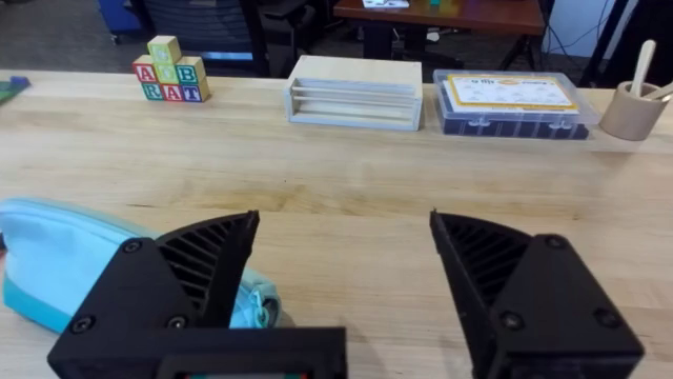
Query: The spot at pixel (344, 213) is how far from the spot at pixel (645, 54) (cm)? Tell me briefly.
Result: Around 44.0 centimetres, point to point.
Query: Need depth of the spot at pixel (344, 213) from the camera. (Unit: cm) Tell me briefly.
Result: About 40.4 centimetres from the camera.
Query: Could you estimate how far the spot at pixel (645, 54) is from the camera (cm)? Tell me briefly.
Result: The camera is 49.0 centimetres from the spot at pixel (645, 54).
Query: Identify the one closer to the camera: the spot at pixel (427, 147) or the spot at pixel (276, 227). Tell me briefly.
Result: The spot at pixel (276, 227) sits closer.
